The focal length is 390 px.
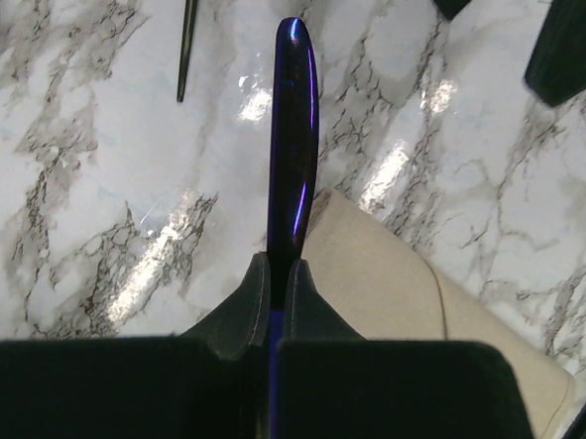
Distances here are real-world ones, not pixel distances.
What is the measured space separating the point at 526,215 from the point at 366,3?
207 millimetres

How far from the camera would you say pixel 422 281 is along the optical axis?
10.60 inches

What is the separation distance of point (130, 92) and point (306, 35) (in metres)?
0.164

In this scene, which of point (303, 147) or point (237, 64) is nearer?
point (303, 147)

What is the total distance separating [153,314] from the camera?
0.269 meters

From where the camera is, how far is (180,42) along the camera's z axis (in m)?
0.250

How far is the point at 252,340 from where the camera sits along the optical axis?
0.073m

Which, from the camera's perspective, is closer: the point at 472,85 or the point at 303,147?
the point at 303,147

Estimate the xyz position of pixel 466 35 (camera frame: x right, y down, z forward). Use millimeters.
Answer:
(129, -136, 281)

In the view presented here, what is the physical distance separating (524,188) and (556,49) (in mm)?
247

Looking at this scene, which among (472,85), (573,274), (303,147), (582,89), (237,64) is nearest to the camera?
(582,89)

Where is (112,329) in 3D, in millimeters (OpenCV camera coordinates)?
(-122, 75, 266)

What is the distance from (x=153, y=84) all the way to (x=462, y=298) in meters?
0.260

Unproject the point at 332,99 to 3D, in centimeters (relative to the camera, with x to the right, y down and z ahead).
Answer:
(2.8, -8.4, 27.1)

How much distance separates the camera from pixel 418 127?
0.284 m

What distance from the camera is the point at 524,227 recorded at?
310 millimetres

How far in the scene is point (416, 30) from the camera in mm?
274

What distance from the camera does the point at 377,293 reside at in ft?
0.862

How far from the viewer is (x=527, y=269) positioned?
315mm

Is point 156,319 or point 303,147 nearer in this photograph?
point 303,147

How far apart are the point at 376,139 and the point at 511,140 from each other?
0.112m

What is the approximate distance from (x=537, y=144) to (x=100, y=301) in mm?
347

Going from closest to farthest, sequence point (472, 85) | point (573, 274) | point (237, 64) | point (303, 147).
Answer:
point (303, 147)
point (237, 64)
point (472, 85)
point (573, 274)
